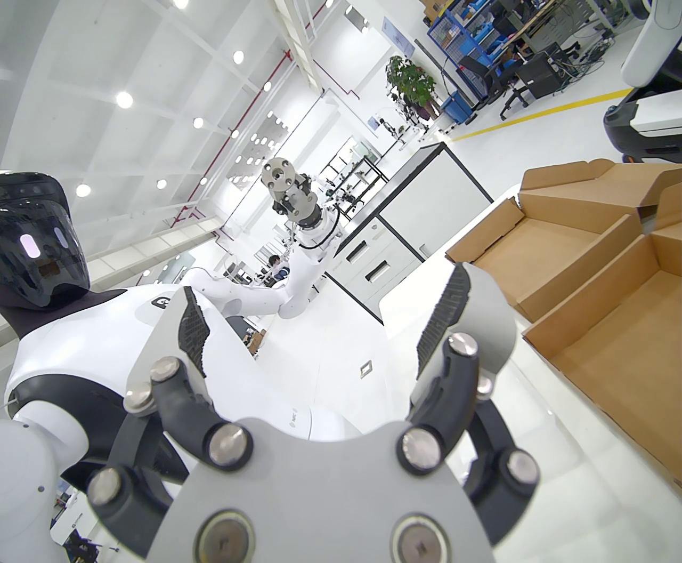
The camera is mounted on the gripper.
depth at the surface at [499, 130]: 3.2 metres
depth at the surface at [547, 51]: 2.4 metres
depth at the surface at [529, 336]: 0.3 metres
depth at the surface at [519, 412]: 0.3 metres
